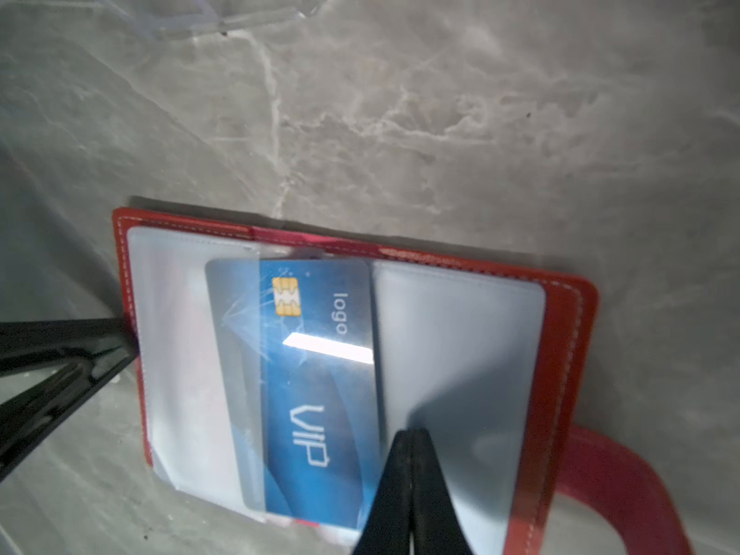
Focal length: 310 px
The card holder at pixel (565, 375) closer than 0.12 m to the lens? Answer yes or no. yes
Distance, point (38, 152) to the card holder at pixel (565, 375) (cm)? about 20.1 cm
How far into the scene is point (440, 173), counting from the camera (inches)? about 3.2 in
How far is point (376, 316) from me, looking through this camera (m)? about 0.093 m
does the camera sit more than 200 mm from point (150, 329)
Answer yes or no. no
